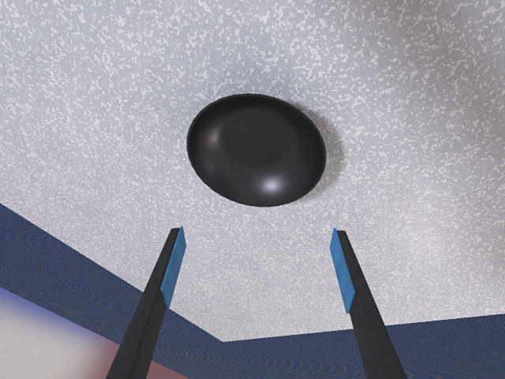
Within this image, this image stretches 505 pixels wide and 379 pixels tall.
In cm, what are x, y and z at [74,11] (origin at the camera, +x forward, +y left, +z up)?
(33.1, 19.6, 19.6)

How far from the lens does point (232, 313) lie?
0.822 meters

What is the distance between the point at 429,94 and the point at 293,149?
0.167m

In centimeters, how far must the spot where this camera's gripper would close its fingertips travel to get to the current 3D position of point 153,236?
52.8

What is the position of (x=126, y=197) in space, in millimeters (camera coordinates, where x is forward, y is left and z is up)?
(544, 230, -15)

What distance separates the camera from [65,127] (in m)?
0.450

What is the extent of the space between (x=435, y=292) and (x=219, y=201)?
46.6 centimetres

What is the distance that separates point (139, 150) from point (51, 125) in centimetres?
13.6

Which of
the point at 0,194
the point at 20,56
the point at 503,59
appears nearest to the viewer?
the point at 503,59

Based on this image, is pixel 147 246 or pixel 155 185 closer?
pixel 155 185

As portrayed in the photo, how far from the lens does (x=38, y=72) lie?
39.1 cm

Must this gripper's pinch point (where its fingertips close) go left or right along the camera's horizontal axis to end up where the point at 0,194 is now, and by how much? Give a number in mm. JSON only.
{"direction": "left", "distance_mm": 509}

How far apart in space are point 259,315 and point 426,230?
493 mm

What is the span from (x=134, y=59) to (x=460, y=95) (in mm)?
374

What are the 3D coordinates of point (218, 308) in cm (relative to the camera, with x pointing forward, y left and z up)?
(81.6, 9.4, -32.6)

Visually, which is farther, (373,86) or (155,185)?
(155,185)

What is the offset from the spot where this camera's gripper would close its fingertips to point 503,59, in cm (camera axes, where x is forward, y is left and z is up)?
(15.8, -24.6, 15.1)

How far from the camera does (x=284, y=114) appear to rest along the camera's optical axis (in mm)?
366

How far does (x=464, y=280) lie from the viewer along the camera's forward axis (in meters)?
0.553

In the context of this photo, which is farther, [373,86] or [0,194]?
[0,194]

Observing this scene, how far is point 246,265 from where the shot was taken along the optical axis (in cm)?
63.7

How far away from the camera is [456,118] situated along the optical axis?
0.345 m

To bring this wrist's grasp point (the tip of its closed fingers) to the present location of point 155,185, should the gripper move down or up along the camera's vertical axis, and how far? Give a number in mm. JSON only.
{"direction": "up", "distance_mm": 29}

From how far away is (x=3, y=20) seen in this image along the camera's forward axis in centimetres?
35.1

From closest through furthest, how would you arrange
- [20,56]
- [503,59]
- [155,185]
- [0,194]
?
1. [503,59]
2. [20,56]
3. [155,185]
4. [0,194]

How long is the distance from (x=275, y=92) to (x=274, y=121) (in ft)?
0.120

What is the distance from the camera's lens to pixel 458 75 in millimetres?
313
